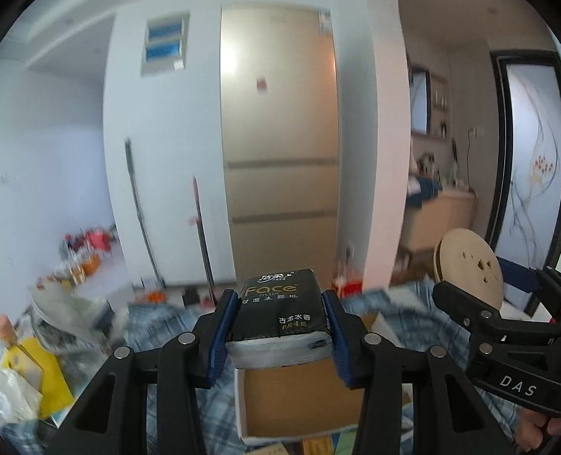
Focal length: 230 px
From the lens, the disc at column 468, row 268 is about 4.6 inches away.
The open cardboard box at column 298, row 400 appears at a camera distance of 9.5 inches.
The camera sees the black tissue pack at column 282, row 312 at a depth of 3.9 inches.
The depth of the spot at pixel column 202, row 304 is 57.4 inches.
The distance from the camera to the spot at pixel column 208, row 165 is 54.7 inches.
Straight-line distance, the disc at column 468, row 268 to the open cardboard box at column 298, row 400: 10.4 inches.
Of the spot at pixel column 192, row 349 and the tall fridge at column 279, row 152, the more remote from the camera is the tall fridge at column 279, row 152.
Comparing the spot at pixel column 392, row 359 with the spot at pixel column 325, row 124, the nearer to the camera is the spot at pixel column 392, row 359.
